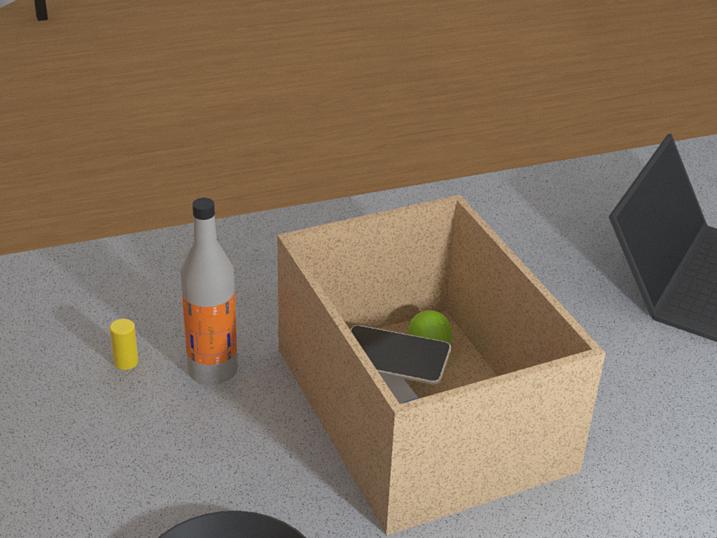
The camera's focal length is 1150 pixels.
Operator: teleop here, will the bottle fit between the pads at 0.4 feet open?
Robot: yes
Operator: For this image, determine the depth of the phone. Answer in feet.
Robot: 5.6
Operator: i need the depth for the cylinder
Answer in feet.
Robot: 5.7
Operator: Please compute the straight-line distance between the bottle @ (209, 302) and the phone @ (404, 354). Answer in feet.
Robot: 1.0
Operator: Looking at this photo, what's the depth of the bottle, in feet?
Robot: 5.4
